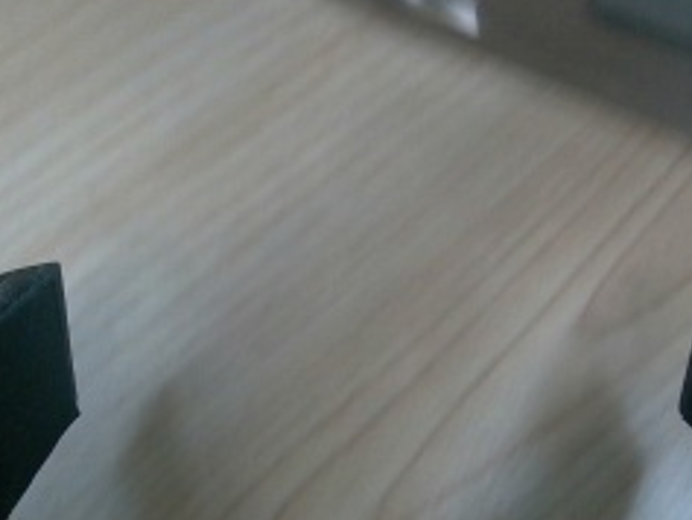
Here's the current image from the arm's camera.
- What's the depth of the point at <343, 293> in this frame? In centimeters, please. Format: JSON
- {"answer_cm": 11.7}
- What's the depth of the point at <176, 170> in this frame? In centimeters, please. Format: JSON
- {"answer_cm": 12.7}
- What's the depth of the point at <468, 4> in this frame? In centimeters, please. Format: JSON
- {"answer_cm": 14.6}
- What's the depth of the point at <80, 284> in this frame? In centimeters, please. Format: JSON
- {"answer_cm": 11.7}
